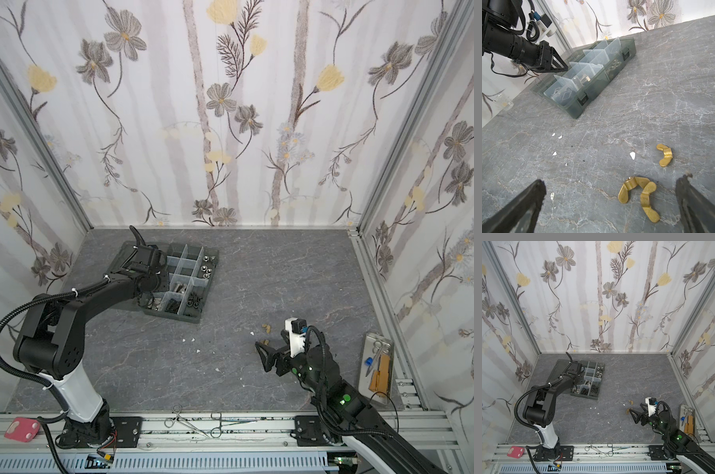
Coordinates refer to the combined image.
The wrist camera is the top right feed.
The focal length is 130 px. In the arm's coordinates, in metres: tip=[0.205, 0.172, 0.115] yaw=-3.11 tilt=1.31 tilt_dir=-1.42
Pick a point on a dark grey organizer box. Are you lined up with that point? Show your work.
Dark grey organizer box: pixel (577, 109)
Where the gripper would land if lowered straight down: (642, 219)
Offset right in the image ≈ -0.119 m
Offset up in the image ≈ 0.217 m
Image right, in the arm's axes = (cos(yaw), sin(yaw)) = (cos(-3.11), sin(-3.11)) = (-1.000, -0.032)
Image up, in the arm's axes = (-sin(yaw), cos(yaw)) = (0.032, -1.000)
Move = offset right * image right + offset up * image up = -0.119 * (-1.000, -0.032) + 0.217 * (0.032, -1.000) = (0.126, -0.213) m
New position = tip + move = (0.205, 0.172) + (0.126, -0.213) = (0.331, -0.041) m
Length of the move = sqrt(0.126^2 + (-0.213)^2) = 0.247 m
Lined up (within 0.02 m)? 0.247 >= 0.02, so no
